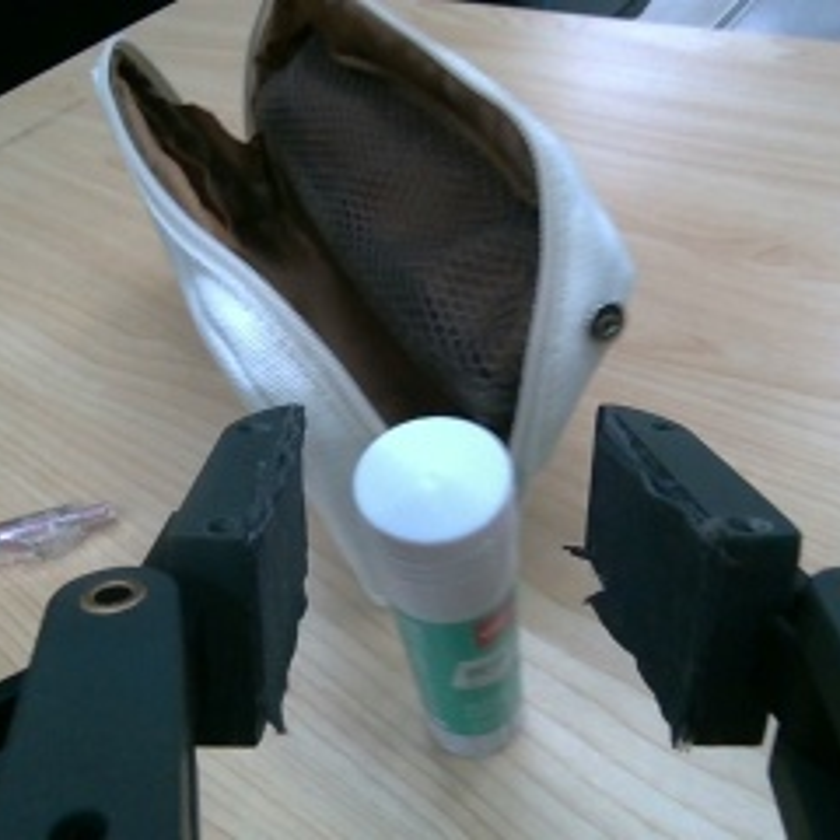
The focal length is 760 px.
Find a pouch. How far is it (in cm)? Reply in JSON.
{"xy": [407, 271], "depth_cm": 21.1}
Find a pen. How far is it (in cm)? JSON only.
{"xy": [40, 533], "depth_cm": 24.8}
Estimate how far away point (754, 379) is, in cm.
24.8
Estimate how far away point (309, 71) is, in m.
0.26
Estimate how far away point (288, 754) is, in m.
0.19
